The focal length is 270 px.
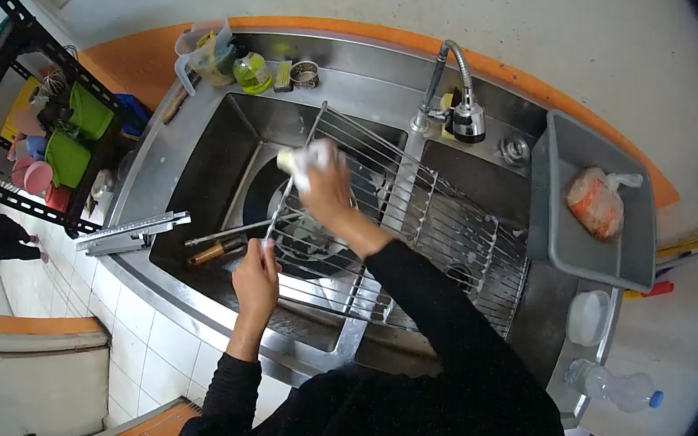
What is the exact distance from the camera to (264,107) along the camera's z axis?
2.648 feet

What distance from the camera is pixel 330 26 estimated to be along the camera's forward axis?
1.678 ft

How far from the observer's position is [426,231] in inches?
21.43

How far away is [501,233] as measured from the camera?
0.707m

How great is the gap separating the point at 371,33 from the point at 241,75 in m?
0.336

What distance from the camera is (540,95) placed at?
0.470 meters

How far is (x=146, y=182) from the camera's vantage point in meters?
0.591

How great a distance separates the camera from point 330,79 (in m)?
0.636

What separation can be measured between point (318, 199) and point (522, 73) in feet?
1.715

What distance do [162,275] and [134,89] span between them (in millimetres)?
1268

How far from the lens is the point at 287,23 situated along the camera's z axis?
0.514 meters

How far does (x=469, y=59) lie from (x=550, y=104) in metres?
0.222

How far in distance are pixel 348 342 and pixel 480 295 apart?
15.59 inches

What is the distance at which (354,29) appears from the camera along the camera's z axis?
0.502m

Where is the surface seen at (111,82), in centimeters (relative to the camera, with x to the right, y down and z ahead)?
(-133.7, -77.9, 94.6)

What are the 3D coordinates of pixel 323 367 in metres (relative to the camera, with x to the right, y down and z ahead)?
(-0.047, 0.299, 0.481)

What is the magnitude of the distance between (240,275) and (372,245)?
0.200 m

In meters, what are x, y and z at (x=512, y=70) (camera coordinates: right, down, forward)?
(0.369, -0.320, 0.451)
